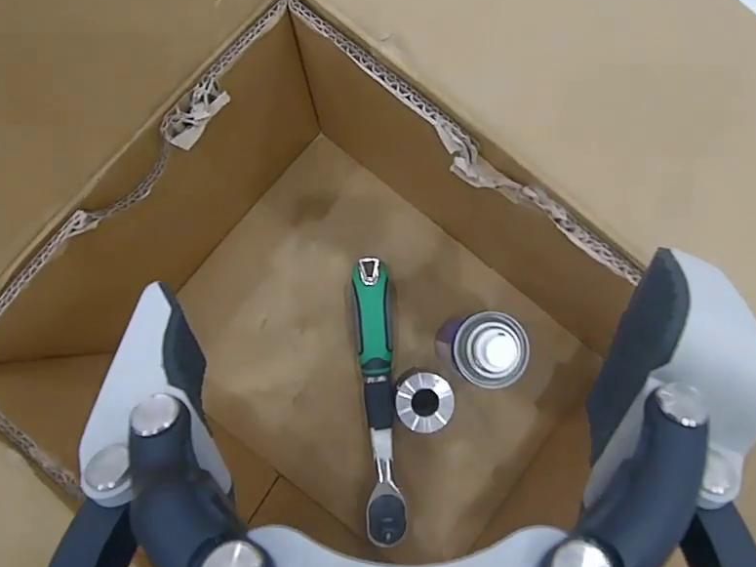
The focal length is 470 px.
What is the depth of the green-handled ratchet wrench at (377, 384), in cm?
31.1
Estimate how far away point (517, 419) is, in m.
0.351
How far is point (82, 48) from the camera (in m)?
0.173
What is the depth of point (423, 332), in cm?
35.6
